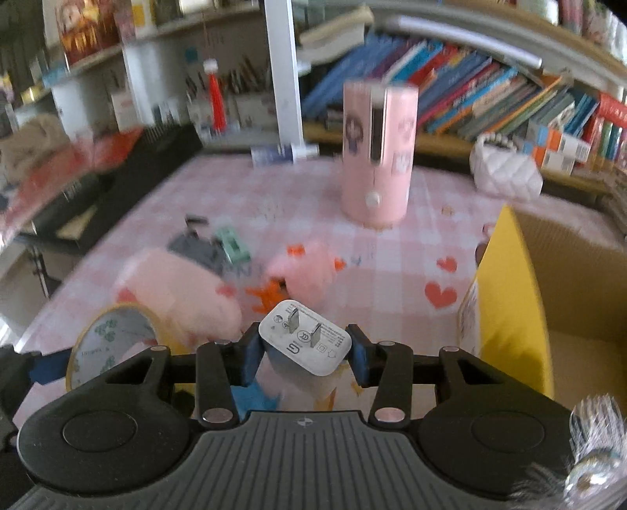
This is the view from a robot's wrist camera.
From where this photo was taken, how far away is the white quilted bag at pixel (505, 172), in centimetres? Looks like 36.1 centimetres.
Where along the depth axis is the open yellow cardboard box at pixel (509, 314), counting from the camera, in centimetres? About 13.2 centimetres from the camera.
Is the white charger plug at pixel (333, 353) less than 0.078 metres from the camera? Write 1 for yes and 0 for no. 0
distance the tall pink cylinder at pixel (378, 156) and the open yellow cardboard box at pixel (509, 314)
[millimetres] 205 millimetres or so.
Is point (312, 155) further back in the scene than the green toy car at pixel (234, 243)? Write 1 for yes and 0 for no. 1
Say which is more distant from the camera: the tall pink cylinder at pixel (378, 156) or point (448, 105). The more distant is point (448, 105).
